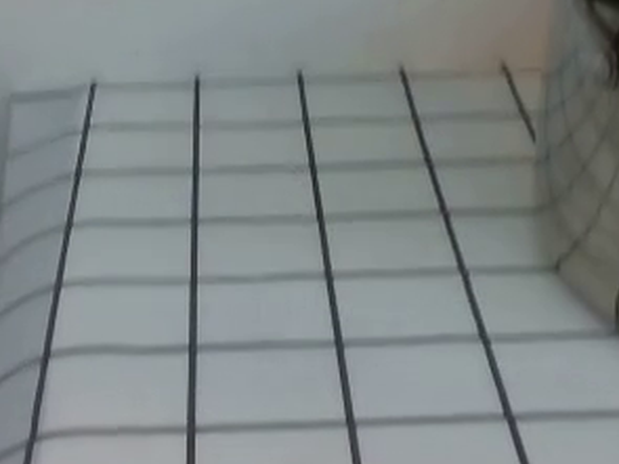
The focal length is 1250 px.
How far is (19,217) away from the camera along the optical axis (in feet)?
1.609

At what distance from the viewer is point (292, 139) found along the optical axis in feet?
1.754

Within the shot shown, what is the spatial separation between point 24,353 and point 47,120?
0.525 ft

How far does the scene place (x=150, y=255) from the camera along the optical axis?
1.515ft

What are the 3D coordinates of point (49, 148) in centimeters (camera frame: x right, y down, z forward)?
(-11.0, -3.6, 53.1)

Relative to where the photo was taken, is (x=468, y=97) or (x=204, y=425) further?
(x=468, y=97)

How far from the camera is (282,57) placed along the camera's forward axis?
0.573 m

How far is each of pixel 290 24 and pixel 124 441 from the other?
246 mm

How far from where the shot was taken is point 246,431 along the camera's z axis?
38.4 cm

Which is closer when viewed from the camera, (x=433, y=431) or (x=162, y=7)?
(x=433, y=431)

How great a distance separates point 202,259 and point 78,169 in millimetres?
86

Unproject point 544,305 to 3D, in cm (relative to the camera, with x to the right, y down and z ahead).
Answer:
(8.1, 2.5, 43.8)

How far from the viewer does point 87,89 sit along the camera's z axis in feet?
1.865

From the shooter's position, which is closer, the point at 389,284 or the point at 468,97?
the point at 389,284

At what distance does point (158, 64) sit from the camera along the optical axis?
0.569m

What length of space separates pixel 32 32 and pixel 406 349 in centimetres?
24.3

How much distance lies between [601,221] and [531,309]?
0.042m

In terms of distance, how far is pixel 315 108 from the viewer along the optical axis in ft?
1.829

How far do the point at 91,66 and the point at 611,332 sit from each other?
26.7 cm

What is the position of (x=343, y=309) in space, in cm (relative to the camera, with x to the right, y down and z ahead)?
(1.2, 2.7, 43.5)

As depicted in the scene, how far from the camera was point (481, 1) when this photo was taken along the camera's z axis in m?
0.567
